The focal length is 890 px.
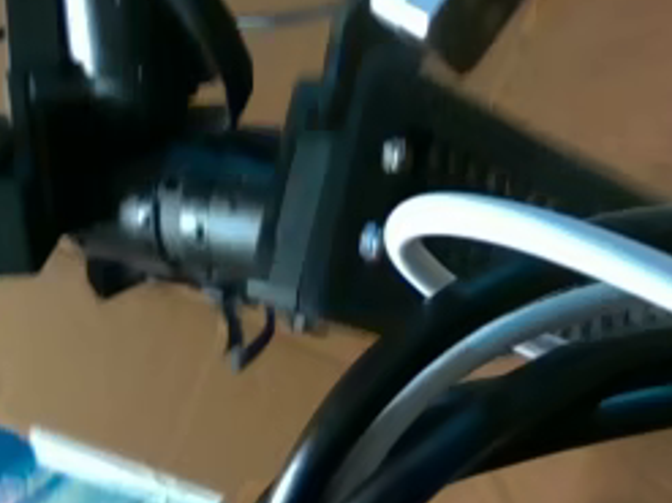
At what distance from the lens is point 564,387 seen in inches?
3.60

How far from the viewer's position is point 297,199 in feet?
0.722

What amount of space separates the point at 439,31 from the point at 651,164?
0.396 metres

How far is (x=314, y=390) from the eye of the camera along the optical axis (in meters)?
0.993

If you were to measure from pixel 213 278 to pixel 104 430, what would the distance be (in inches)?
28.98

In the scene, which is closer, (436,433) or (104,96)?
(436,433)

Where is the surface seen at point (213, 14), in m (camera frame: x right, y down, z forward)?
(-0.039, -0.074, 0.280)

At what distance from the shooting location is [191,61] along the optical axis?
0.940 ft

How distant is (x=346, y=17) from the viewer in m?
0.267

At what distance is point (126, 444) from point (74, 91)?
2.442 feet

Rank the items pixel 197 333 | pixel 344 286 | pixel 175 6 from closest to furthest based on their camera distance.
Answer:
pixel 344 286 < pixel 175 6 < pixel 197 333

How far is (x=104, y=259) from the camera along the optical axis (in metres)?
0.302

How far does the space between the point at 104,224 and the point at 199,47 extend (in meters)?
0.065

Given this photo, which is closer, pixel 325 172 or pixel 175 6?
pixel 325 172

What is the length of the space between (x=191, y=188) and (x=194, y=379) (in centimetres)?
72.2

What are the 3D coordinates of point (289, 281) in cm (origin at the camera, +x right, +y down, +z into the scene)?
(-1.2, 0.8, 21.7)

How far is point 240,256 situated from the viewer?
0.263m

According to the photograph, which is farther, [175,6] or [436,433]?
[175,6]

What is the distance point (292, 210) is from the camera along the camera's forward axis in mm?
221

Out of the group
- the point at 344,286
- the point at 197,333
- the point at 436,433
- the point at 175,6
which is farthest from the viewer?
the point at 197,333

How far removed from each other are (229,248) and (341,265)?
0.196ft

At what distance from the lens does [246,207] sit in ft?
0.852

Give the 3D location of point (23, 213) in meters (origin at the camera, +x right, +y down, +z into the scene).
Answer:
(-0.103, -0.013, 0.281)
